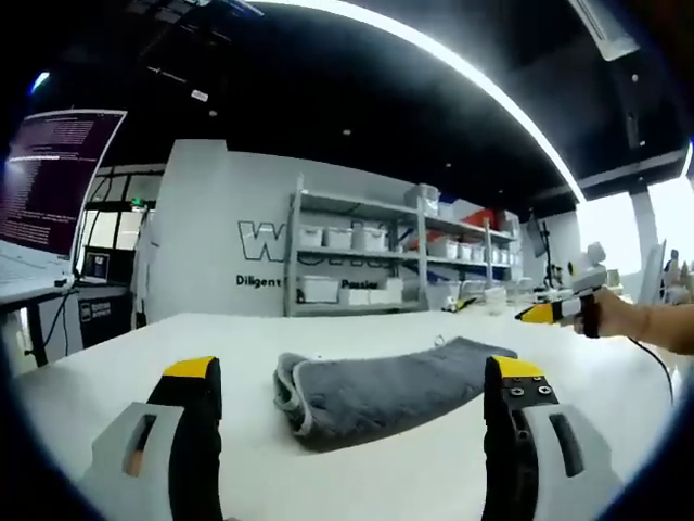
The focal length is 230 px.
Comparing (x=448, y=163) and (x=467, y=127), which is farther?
(x=448, y=163)

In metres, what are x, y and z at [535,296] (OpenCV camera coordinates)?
(1.313, 0.269, 1.242)

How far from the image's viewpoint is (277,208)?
2.688 metres

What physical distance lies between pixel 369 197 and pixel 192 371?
331.0 cm

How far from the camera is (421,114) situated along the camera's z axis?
6.854 ft

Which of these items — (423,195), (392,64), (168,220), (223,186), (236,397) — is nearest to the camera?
(236,397)

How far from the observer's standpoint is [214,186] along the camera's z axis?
2.307 metres

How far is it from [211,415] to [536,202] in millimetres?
5937

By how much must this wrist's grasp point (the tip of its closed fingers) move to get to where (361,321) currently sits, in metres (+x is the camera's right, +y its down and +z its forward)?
(0.046, 0.212, 0.819)

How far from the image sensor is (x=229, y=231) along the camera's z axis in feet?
7.882

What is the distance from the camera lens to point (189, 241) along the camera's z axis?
2.121 meters

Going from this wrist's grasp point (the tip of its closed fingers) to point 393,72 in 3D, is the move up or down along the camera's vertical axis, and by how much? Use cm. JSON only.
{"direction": "up", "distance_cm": 172.7}

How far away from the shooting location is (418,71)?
4.894 feet

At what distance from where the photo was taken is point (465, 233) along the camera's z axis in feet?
11.987

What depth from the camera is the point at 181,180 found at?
2.060 m

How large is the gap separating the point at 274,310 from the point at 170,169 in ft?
7.134

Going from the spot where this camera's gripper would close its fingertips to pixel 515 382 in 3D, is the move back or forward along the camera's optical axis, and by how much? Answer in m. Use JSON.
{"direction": "back", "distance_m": 0.061}

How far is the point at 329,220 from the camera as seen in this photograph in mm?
2948

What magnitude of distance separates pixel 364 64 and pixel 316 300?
235.6 cm

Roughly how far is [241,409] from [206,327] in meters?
0.529

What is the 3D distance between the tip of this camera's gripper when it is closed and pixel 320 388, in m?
0.144

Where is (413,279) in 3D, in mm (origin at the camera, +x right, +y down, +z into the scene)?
(862, 280, 3103)

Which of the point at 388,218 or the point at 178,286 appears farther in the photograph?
the point at 388,218

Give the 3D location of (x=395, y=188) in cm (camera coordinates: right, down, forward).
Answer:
(69.4, -112.1, 348.7)

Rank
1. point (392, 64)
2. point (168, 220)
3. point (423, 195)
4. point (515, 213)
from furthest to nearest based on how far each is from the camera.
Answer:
1. point (515, 213)
2. point (423, 195)
3. point (168, 220)
4. point (392, 64)

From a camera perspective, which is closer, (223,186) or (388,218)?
(223,186)

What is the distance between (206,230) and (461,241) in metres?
4.135
